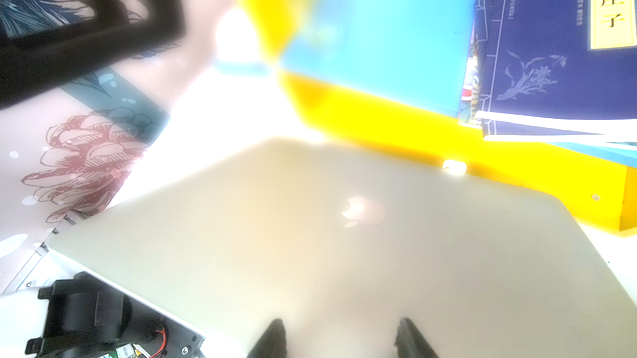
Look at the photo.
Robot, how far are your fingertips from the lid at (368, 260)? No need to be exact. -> Looks like 2 in.
